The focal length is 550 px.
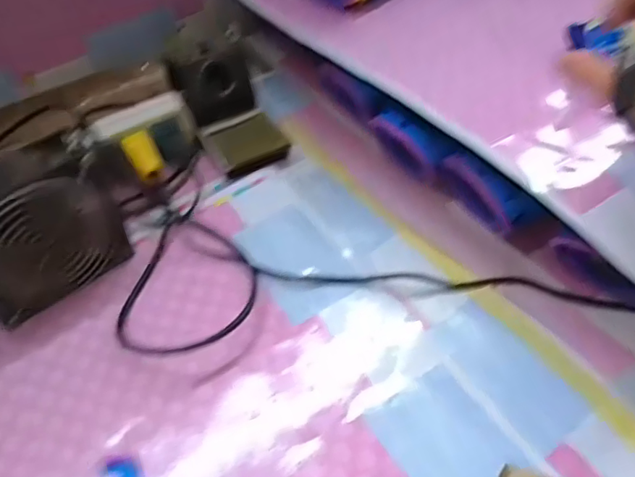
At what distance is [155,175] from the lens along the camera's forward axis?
0.494 metres

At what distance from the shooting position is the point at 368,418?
1.212ft

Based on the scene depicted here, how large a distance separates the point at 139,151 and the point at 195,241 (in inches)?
4.19

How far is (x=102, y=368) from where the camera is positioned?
396 millimetres

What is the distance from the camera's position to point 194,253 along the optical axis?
460 mm

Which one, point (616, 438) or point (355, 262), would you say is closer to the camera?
point (616, 438)

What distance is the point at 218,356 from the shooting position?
39.9 cm

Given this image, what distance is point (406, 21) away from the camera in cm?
53.9

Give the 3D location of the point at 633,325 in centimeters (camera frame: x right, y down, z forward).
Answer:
(23.0, 6.4, 41.7)

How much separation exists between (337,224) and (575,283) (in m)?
0.193

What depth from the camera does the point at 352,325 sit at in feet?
1.368

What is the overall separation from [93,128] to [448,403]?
1.259 ft

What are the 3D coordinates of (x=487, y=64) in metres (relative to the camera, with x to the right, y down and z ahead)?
(0.147, -0.151, 0.485)

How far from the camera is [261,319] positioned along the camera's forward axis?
1.368 feet

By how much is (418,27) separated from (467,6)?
0.065 metres

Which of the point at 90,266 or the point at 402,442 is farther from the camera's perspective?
the point at 90,266

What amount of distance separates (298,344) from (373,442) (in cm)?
8.8

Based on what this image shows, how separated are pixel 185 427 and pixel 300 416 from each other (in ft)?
0.260

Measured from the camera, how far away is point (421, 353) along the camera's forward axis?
40.0 cm

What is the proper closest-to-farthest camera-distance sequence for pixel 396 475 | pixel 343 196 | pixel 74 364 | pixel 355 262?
pixel 396 475 → pixel 74 364 → pixel 355 262 → pixel 343 196

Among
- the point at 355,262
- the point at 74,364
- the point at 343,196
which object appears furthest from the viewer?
the point at 343,196

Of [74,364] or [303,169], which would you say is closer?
[74,364]

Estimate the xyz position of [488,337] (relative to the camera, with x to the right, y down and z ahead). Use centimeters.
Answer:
(12.4, 7.2, 40.7)
